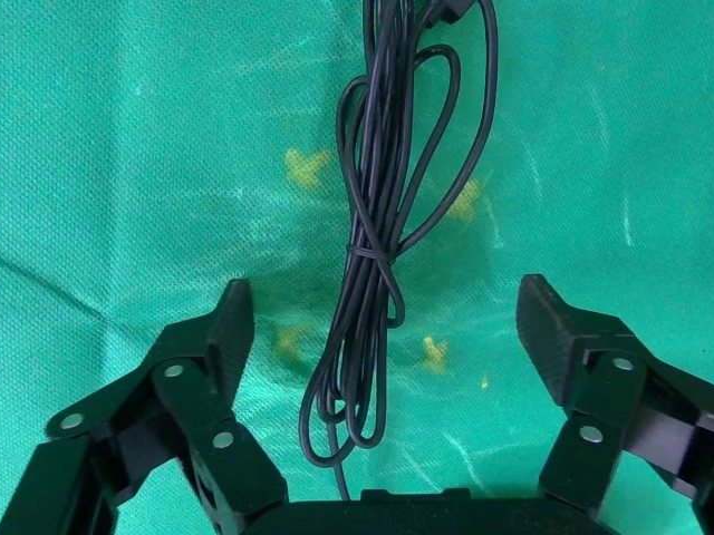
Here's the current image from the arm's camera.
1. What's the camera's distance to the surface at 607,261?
0.196 m
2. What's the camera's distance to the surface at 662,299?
0.206 m
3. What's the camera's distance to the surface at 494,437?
0.206 m
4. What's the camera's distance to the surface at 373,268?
0.151 m
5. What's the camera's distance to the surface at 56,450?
0.086 m
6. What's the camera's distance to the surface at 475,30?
0.163 m
